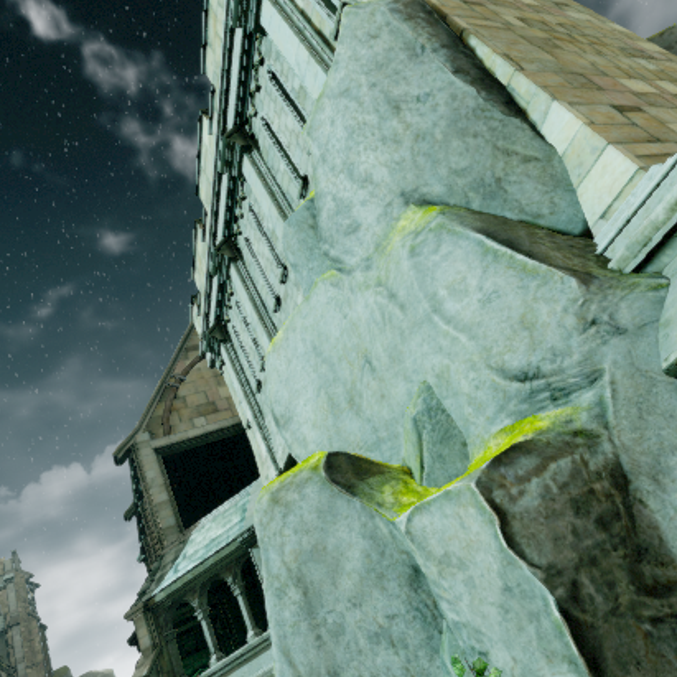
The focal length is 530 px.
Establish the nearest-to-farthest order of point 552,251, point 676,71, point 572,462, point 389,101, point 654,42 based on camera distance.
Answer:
point 572,462
point 552,251
point 389,101
point 676,71
point 654,42

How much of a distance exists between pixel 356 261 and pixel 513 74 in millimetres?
2270

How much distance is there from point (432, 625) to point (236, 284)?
11.2 m

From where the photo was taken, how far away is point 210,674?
1498 cm

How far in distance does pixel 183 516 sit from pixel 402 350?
29.8 metres

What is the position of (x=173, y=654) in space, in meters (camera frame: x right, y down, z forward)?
(-4.71, 9.19, 16.02)

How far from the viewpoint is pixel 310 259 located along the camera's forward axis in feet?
24.0

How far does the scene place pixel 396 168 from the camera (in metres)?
5.13

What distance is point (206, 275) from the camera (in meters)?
15.7

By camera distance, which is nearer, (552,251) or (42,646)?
(552,251)

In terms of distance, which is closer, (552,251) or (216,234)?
(552,251)

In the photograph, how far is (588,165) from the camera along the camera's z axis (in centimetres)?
410

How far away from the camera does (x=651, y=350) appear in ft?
9.92

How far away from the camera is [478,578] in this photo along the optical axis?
9.30 feet

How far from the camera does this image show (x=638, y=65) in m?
5.94

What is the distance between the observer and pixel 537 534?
268 centimetres

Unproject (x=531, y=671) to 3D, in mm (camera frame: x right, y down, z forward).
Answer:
(987, 1690, 2628)

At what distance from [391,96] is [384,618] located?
465 centimetres

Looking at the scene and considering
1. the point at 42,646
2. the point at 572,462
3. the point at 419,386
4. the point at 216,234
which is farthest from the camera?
the point at 42,646

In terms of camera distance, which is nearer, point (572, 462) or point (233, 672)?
point (572, 462)

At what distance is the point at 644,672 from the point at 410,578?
146 cm

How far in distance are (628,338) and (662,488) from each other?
0.89 metres

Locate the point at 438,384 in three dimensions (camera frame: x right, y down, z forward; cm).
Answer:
(80, 36, 408)
